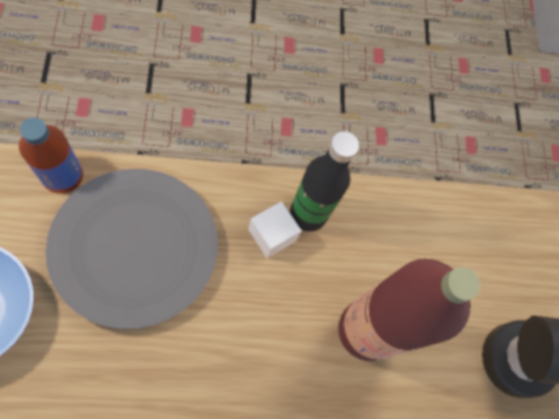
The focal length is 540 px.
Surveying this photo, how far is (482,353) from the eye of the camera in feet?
2.53

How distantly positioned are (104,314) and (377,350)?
0.36 metres

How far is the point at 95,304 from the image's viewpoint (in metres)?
0.72

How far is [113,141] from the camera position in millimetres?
1815

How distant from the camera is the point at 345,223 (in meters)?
0.82

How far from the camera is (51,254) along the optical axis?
0.73 meters

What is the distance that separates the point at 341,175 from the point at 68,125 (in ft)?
4.64

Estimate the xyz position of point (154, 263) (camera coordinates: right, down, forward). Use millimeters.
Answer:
(-175, 75, 759)

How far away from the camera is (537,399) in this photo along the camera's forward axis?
76.4cm

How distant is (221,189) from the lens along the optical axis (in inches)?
32.04

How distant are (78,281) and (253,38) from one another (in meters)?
1.50

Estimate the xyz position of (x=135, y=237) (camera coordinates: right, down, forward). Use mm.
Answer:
(-203, 39, 769)

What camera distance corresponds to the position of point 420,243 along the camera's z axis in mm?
825

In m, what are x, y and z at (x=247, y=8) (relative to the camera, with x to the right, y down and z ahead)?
(-0.121, -0.762, 2.068)

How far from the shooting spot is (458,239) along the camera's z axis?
0.83m
